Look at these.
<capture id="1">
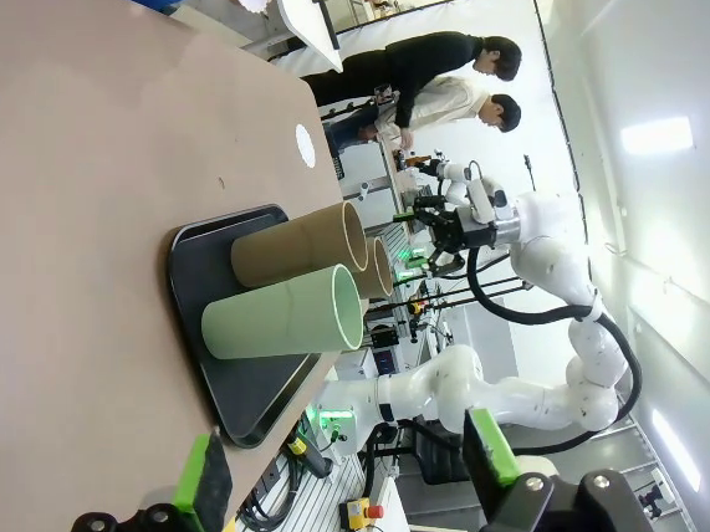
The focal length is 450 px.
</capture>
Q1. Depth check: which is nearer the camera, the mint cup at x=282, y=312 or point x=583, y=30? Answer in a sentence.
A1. Of point x=583, y=30 and the mint cup at x=282, y=312, the one nearer the lens is the mint cup at x=282, y=312.

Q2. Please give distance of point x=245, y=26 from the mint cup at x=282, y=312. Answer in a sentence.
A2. The 3D distance between point x=245, y=26 and the mint cup at x=282, y=312 comes to 287 centimeters.

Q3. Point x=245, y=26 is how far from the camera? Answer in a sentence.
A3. Seen from the camera, point x=245, y=26 lies at a depth of 267 centimeters.

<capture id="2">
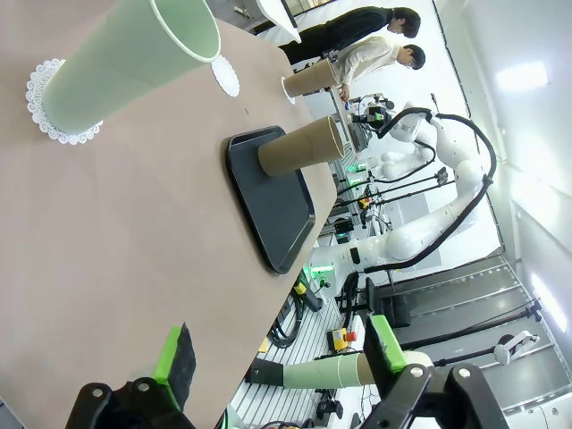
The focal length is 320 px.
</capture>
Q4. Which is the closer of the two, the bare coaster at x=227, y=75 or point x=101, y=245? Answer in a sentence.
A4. For the bare coaster at x=227, y=75 versus point x=101, y=245, closer to the camera is point x=101, y=245.

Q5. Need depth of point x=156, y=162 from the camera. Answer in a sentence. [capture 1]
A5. From where the picture was taken, point x=156, y=162 is about 44 centimeters away.

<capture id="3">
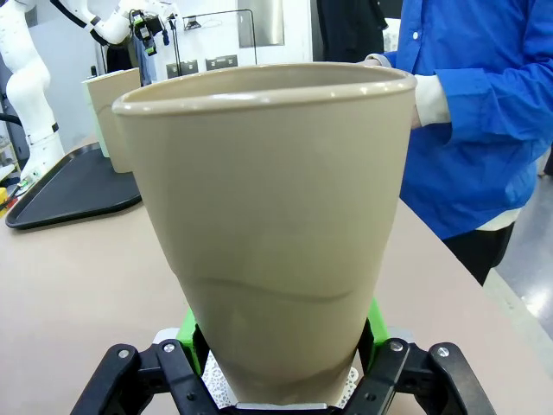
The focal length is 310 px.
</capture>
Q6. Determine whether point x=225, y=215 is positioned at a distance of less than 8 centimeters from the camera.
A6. yes

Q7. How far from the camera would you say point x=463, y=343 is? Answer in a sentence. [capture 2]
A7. Seen from the camera, point x=463, y=343 lies at a depth of 283 centimeters.

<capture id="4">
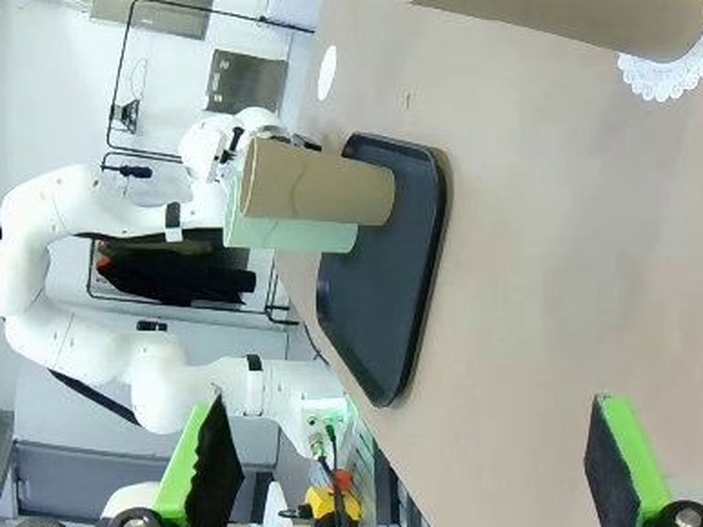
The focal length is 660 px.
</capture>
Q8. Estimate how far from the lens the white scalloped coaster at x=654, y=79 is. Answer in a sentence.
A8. The camera sees the white scalloped coaster at x=654, y=79 at a depth of 34 centimeters.

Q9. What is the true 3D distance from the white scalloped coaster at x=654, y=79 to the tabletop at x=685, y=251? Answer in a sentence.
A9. Measured in 3D, the distance from the white scalloped coaster at x=654, y=79 to the tabletop at x=685, y=251 is 10 centimeters.

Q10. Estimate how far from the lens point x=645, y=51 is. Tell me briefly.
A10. The depth at point x=645, y=51 is 32 centimeters.

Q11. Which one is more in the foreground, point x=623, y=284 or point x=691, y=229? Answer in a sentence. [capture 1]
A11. Measured from the camera, the closer of point x=623, y=284 and point x=691, y=229 is point x=691, y=229.

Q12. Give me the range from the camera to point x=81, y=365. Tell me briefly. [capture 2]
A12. Measured from the camera, point x=81, y=365 is 20 centimeters away.

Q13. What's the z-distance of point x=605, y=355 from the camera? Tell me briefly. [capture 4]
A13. The picture puts point x=605, y=355 at a depth of 36 centimeters.

